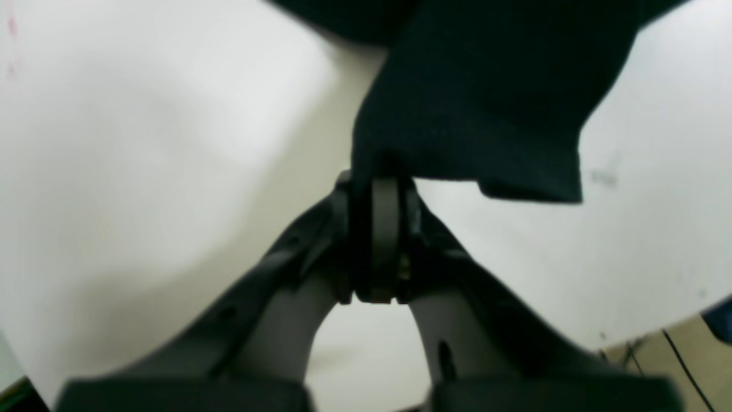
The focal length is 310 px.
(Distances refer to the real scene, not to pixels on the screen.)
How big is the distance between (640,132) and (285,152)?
194 millimetres

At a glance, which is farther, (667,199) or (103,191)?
(103,191)

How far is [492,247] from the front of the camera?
0.600ft

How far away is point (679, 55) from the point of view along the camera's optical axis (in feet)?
0.467

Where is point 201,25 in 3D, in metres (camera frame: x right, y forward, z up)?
(-0.106, 0.192, 0.115)

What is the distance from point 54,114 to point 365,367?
30.0 centimetres

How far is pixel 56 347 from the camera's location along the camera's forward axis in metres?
0.285

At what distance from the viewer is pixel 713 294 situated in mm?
163

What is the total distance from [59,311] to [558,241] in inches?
15.87

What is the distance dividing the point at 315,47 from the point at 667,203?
20.6 centimetres

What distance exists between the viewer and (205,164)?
0.214 meters

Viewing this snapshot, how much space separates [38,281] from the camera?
10.55 inches

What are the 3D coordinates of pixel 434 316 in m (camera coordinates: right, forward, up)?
(0.017, 0.083, -0.029)

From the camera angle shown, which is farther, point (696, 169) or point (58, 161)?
point (58, 161)

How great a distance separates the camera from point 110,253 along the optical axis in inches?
9.83

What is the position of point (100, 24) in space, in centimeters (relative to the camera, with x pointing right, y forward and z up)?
(-18.6, 20.9, 12.7)

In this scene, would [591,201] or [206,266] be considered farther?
[206,266]

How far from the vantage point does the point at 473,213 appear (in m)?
0.181

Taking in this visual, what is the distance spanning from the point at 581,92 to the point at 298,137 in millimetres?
153

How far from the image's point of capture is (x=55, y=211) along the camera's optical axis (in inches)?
9.84

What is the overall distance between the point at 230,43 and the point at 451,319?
20.2cm
